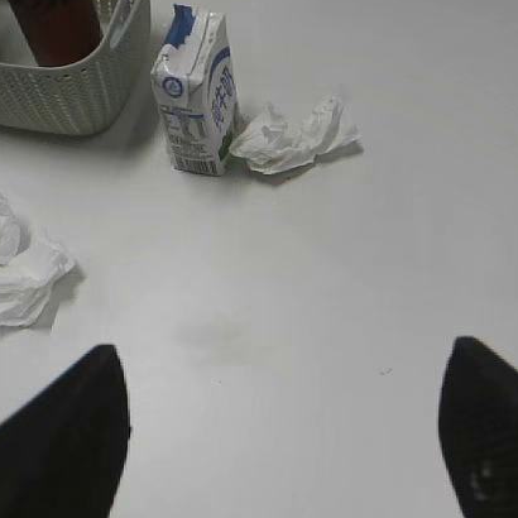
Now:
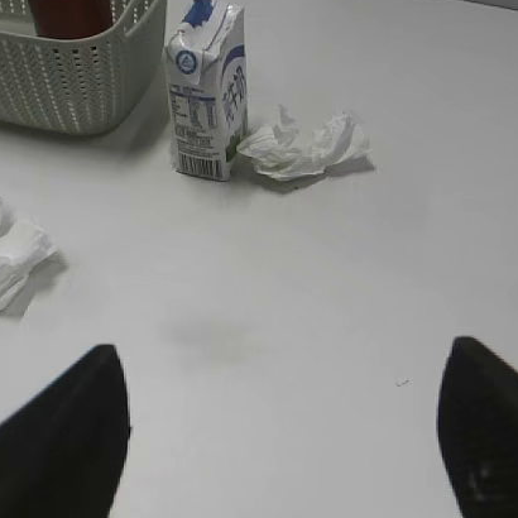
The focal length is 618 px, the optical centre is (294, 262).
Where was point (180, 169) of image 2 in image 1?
[177, 167]
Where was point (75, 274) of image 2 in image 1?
[92, 285]
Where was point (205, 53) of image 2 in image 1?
[189, 78]
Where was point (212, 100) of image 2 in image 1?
[201, 116]
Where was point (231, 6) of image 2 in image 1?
[213, 14]
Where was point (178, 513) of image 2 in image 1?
[199, 499]
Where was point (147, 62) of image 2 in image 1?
[136, 58]
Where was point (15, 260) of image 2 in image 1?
[38, 282]
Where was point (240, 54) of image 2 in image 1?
[225, 55]
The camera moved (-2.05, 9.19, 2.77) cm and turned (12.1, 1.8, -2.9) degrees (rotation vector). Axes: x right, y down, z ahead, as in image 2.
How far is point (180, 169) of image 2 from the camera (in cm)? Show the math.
Same point in image 1: (177, 167)
Lens distortion: small
Corrected for the turn = (177, 167) rotated by (-12.1, -1.8, 2.9) degrees = (160, 292)
Disparity in y = 292 − 169 = 123 px
Pixels from centre = 292 − 262 = 30 px
Depth = (focal length × move down − pixels from centre × move ahead) ÷ disparity = (618 × 9.19 − 30 × 2.77) ÷ 123 = (5679.42 − 83.1) ÷ 123 = 5596.32 ÷ 123 = 45.5 cm
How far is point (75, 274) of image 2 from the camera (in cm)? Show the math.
Same point in image 1: (92, 285)
Lens distortion: small
Corrected for the turn = (92, 285) rotated by (-12.1, -1.8, 2.9) degrees = (60, 408)
Disparity in y = 408 − 274 = 134 px
Pixels from centre = 408 − 262 = 146 px
Depth = (focal length × move down − pixels from centre × move ahead) ÷ disparity = (618 × 9.19 − 146 × 2.77) ÷ 134 = (5679.42 − 404.42) ÷ 134 = 5275 ÷ 134 = 39.4 cm
